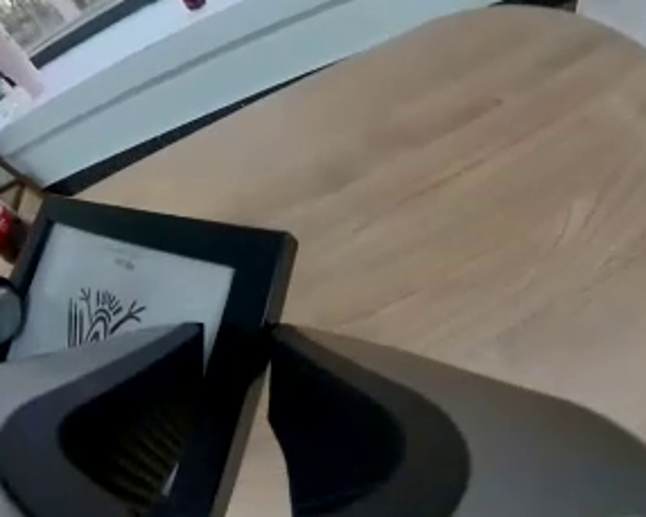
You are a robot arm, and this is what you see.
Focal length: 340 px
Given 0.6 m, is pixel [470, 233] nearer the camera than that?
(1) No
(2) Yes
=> 2
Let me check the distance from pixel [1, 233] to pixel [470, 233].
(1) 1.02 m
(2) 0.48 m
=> 2
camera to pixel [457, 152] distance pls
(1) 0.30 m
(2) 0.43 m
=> 1
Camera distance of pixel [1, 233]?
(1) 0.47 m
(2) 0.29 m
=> 2
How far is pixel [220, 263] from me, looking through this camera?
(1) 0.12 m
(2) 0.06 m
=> 1
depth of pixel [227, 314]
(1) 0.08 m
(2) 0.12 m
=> 2
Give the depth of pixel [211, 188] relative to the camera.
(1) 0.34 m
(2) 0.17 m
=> 1
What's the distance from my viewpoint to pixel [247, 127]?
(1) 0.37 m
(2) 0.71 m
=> 1
